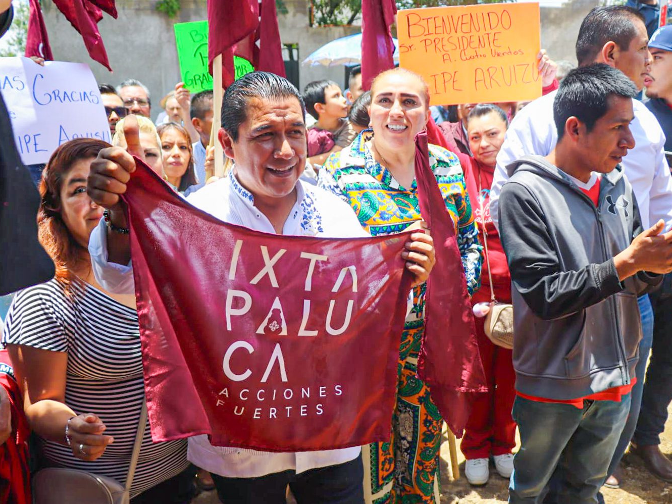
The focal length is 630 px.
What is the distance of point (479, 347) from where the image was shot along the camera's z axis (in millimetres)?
3765

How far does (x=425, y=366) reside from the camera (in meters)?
2.38

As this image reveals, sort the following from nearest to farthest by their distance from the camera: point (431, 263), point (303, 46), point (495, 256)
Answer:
point (431, 263), point (495, 256), point (303, 46)

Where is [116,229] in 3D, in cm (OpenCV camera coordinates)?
(-65, -7, 185)

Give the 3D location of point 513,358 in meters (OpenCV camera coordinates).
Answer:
(0.71, 0.43, 2.51)

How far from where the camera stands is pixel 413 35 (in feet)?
13.2

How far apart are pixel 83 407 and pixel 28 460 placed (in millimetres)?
268

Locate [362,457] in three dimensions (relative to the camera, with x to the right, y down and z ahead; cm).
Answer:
(10, 81, 249)

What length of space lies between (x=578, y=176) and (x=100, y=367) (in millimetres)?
1892

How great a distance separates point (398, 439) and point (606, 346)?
3.80 feet

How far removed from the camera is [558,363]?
2331 mm

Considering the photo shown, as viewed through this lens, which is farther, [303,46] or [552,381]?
[303,46]

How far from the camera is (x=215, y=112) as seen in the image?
2692 millimetres

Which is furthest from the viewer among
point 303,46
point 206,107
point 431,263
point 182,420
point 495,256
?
point 303,46

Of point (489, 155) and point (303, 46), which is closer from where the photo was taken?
point (489, 155)

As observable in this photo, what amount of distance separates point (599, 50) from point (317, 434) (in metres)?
2.58

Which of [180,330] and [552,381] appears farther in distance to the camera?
[552,381]

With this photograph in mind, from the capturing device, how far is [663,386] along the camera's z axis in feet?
12.2

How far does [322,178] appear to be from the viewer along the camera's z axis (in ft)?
9.85

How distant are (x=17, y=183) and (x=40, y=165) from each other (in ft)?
10.7

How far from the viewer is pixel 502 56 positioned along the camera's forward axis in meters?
4.10

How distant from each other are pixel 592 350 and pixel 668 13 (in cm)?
476

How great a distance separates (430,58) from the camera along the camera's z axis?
4.06 m
